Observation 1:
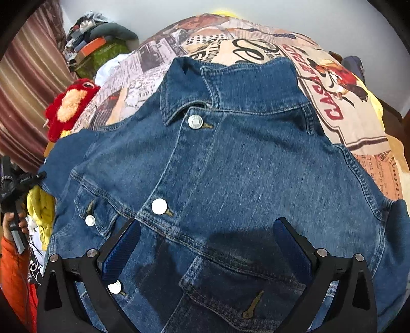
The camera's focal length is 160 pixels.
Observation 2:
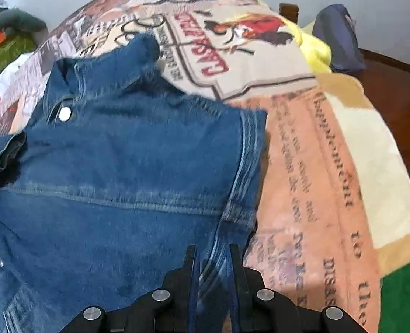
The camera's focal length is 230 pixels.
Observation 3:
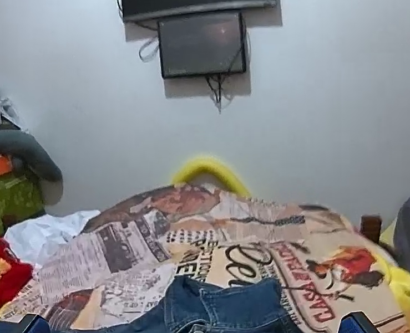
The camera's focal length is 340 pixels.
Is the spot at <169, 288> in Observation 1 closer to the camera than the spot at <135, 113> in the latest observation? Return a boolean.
true
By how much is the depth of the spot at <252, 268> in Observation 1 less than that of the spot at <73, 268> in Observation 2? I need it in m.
0.043
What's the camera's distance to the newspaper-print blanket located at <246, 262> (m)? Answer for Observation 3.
0.627
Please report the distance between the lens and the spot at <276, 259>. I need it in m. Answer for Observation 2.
0.161
